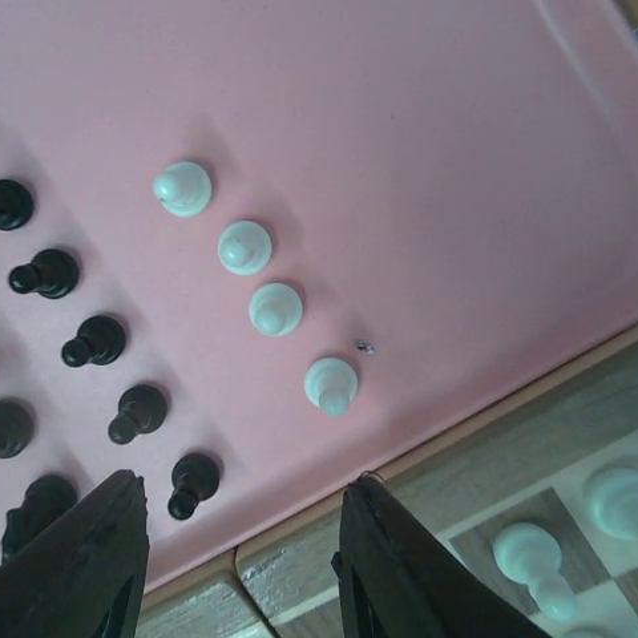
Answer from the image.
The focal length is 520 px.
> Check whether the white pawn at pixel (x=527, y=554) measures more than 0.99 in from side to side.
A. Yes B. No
B.
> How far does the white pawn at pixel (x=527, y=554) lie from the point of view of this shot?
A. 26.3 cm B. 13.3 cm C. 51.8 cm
B.
